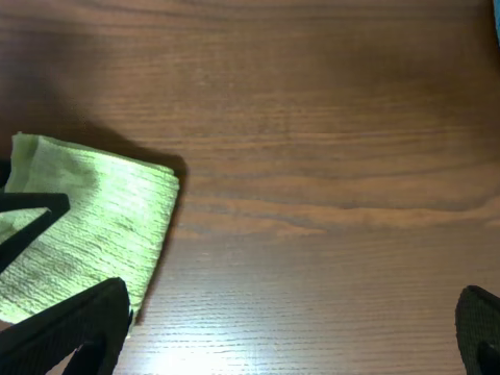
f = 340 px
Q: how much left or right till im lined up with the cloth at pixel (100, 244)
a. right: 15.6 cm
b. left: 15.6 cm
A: b. left: 15.6 cm
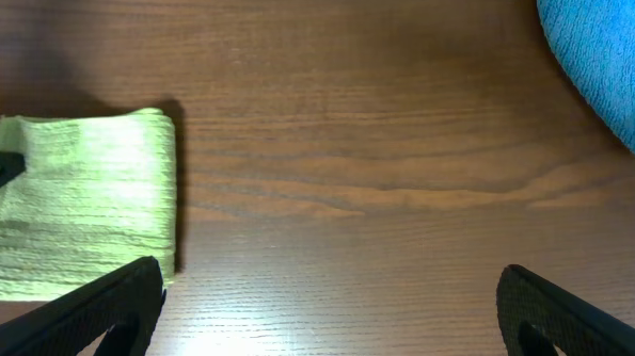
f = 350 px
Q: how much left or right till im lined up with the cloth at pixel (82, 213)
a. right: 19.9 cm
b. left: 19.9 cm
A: b. left: 19.9 cm
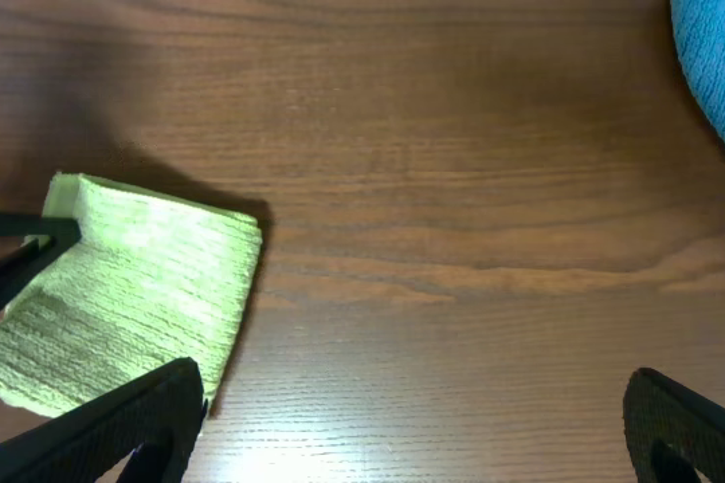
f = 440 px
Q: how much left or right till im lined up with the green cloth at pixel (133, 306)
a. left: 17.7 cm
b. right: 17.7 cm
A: a. left: 17.7 cm
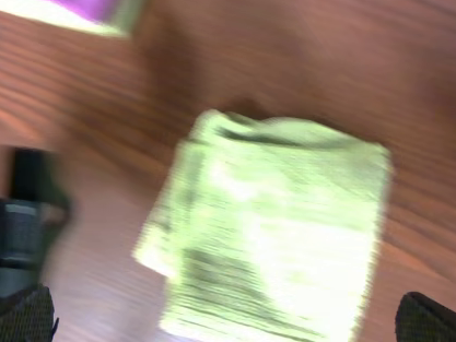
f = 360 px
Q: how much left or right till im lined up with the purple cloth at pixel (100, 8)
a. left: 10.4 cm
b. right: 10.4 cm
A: a. left: 10.4 cm
